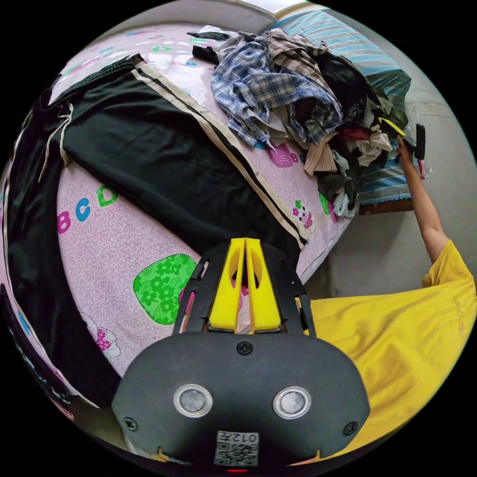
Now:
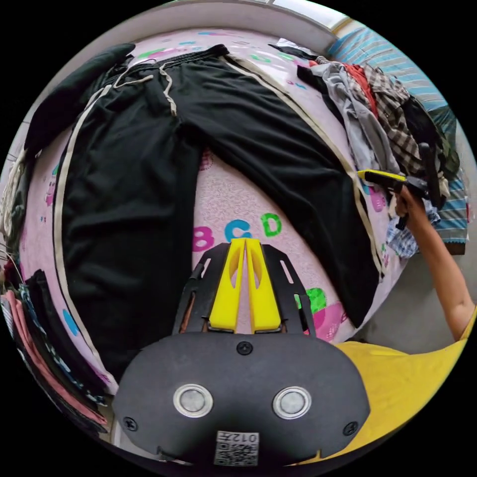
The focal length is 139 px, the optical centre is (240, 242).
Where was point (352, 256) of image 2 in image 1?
[216, 213]
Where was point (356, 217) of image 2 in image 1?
[221, 172]
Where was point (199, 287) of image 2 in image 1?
on the gripper
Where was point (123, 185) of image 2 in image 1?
out of view
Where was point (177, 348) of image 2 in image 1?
on the gripper
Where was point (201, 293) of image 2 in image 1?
on the gripper
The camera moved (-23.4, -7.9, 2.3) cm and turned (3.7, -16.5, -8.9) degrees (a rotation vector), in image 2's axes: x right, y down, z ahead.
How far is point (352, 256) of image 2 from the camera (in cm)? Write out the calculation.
In image 1: (216, 213)
Lens distortion: too large to triangulate
Estimated depth ≈ 28.1 cm
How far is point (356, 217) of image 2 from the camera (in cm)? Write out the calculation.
In image 1: (221, 172)
Lens distortion: too large to triangulate
Estimated depth ≈ 28.8 cm
